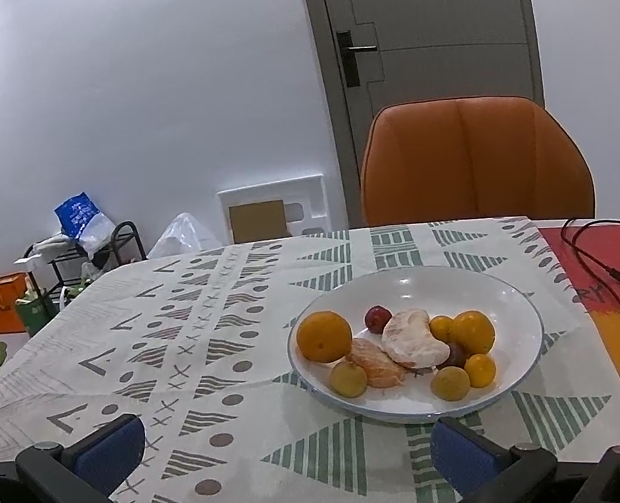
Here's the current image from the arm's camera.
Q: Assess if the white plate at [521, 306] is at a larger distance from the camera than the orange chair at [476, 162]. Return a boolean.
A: False
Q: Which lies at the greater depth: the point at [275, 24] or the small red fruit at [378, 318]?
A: point at [275, 24]
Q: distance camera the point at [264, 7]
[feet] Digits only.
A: 5.3
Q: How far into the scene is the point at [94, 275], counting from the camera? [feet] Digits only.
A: 6.4
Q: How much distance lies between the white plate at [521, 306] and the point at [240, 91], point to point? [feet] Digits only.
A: 5.4
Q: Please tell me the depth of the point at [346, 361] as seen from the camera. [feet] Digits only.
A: 1.1
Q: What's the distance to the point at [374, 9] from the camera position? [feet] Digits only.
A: 5.1
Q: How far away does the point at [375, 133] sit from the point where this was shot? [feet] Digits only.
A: 2.7
